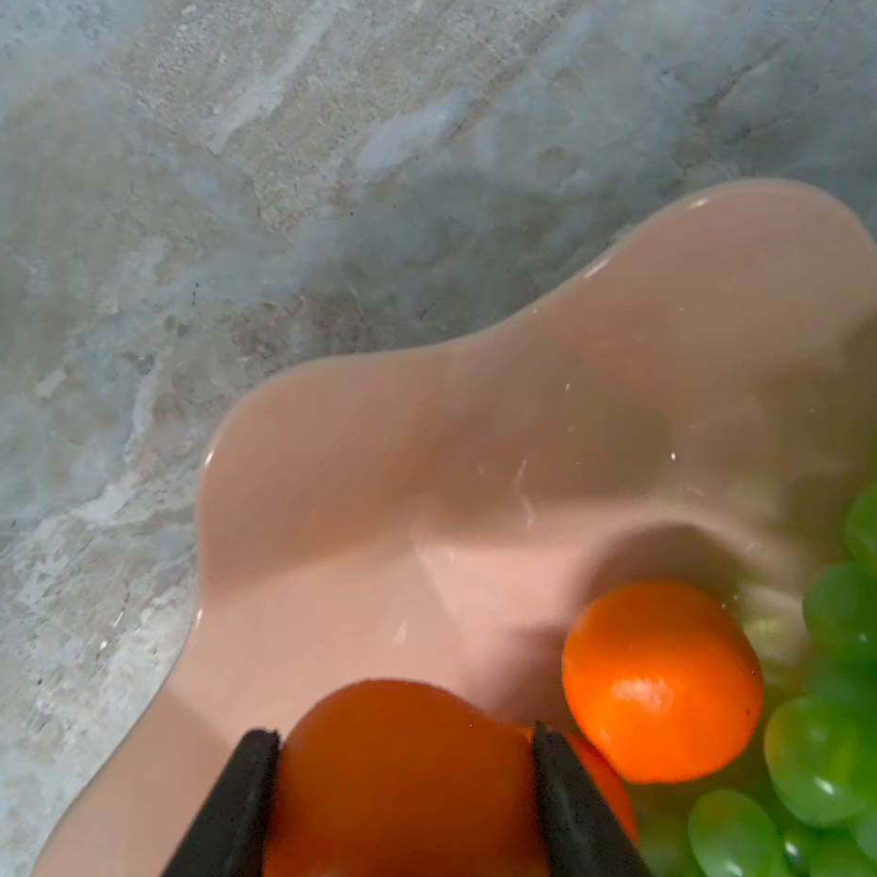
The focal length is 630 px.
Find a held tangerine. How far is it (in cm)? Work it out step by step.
Position in the image: (403, 833)
Edges: (271, 827), (539, 827)
Apparent span = 539 − 271 = 268 px
Physical span ≈ 3.4 cm
Depth = focal length × physical span ÷ apparent span = 630 × 3.4 ÷ 268 = 8.0 cm
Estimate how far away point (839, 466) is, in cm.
13.7
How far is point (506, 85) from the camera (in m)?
0.183
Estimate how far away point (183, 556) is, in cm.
18.8
